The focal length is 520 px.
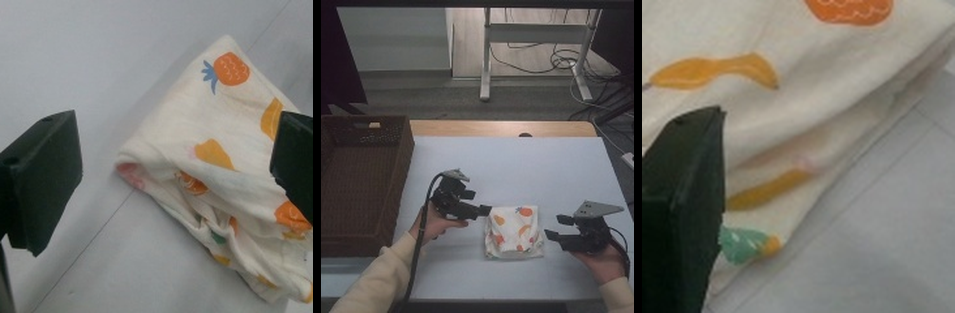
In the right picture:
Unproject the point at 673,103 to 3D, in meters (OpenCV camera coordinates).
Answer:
(-0.037, -0.016, 0.154)

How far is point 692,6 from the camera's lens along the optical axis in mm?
179

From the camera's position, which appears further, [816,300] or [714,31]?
[714,31]

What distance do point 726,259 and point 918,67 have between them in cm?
8.4

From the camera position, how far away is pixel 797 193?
0.160 meters

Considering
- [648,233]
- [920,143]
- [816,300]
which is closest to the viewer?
[648,233]

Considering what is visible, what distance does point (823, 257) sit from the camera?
15.6 cm

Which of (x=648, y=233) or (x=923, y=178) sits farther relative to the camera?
(x=923, y=178)

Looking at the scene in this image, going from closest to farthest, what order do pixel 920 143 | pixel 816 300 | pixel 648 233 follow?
pixel 648 233 < pixel 816 300 < pixel 920 143

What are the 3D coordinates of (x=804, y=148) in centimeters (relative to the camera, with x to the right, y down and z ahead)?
(0.2, -0.3, 15.8)

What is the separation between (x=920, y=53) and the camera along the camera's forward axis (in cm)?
15.9

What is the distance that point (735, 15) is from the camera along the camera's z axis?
174mm

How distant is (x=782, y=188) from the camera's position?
0.516 feet

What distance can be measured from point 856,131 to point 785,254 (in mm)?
44

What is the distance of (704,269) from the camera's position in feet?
0.269

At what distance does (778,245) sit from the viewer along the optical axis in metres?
0.153

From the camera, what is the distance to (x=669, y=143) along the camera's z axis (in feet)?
0.274

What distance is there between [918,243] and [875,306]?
2.3cm

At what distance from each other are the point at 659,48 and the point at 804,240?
7.8 centimetres

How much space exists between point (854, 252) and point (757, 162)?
39mm

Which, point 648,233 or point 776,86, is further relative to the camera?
point 776,86

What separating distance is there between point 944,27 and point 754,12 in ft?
0.205

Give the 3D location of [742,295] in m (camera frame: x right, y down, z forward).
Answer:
(-0.016, 0.040, 0.153)
